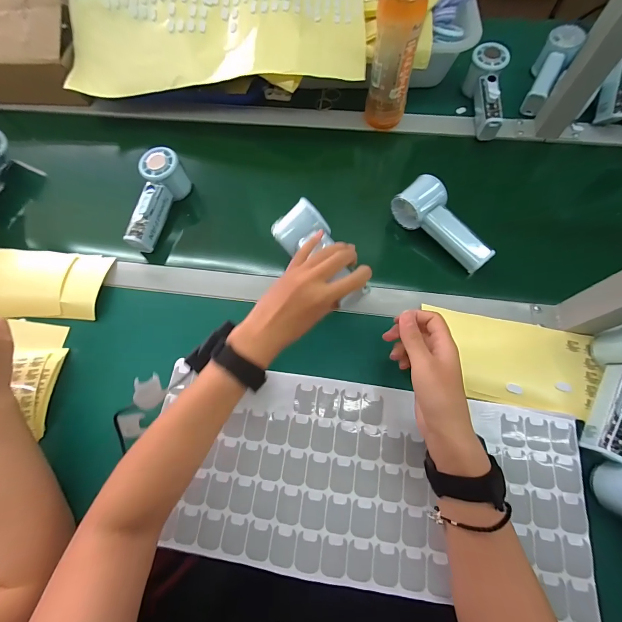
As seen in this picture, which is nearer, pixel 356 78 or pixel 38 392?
pixel 38 392

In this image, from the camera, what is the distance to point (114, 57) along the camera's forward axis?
51.4 centimetres

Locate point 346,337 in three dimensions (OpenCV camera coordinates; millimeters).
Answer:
(51, 38, 443)

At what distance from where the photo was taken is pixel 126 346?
17.44 inches

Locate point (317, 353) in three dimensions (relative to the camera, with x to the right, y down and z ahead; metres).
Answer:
(0.009, 0.062, 0.449)

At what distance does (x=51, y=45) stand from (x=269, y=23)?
0.407 meters

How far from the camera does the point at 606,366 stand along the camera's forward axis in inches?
14.25

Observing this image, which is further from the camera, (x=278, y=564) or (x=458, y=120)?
(x=458, y=120)

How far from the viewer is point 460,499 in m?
0.270

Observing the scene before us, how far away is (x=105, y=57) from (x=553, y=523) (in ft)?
2.964

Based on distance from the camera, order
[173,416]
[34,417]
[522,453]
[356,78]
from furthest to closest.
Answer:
[356,78] > [34,417] > [522,453] > [173,416]

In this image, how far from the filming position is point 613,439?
32.3 centimetres

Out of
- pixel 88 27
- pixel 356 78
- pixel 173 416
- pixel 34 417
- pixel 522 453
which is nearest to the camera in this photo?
pixel 173 416

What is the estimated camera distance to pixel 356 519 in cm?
32.5

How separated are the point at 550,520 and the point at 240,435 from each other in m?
0.343

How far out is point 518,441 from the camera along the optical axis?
0.347m

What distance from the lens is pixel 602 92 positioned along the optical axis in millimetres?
488

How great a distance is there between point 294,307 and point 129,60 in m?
0.536

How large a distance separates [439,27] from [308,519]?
76.1cm

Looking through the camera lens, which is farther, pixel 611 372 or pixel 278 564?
pixel 611 372

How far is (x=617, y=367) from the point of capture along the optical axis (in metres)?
0.345

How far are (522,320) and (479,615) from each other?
315 mm

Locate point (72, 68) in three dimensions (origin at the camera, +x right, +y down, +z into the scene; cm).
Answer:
(-40.8, -41.6, 52.7)
